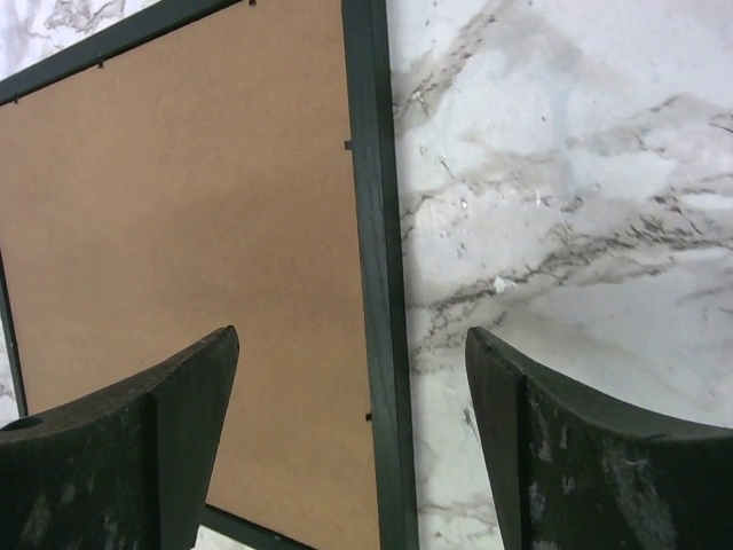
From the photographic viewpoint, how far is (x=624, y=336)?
172 millimetres

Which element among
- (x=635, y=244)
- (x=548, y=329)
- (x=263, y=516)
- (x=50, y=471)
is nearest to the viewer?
(x=50, y=471)

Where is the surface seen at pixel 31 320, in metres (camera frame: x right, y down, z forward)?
(-0.313, 0.039, 0.410)

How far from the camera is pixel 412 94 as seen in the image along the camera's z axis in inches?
7.92

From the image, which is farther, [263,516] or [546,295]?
[263,516]

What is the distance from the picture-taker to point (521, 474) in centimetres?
9.5

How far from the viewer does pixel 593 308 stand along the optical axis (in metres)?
0.176

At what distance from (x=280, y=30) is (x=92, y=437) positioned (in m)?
0.212

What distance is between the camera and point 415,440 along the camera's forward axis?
228 mm

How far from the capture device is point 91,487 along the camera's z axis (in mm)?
70

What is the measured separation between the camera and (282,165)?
0.763ft

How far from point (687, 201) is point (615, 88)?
48 millimetres

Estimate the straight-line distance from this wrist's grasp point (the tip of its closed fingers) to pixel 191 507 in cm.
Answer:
6.6

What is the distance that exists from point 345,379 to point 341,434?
0.032 metres

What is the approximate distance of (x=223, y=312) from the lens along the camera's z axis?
273 millimetres

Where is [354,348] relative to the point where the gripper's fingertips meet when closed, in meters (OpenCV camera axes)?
(-0.002, 0.016, 0.076)

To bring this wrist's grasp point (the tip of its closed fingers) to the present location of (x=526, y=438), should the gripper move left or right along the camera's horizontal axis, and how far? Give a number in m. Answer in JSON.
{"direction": "right", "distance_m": 0.038}

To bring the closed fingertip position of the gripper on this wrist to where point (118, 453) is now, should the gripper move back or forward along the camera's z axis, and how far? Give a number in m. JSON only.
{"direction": "back", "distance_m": 0.071}

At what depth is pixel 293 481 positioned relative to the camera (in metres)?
0.262

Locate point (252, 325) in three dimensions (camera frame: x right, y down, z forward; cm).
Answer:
(-6.8, 2.8, 26.1)

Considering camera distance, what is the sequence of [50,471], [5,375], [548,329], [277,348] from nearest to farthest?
[50,471]
[548,329]
[277,348]
[5,375]

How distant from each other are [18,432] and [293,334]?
17.9cm

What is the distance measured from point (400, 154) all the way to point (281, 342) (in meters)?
0.121

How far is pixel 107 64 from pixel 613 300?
1.096ft

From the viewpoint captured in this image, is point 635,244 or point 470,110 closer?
point 635,244

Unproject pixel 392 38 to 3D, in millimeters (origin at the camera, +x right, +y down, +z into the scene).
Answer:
(10, -109, 202)

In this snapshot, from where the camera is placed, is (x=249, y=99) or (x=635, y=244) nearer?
(x=635, y=244)
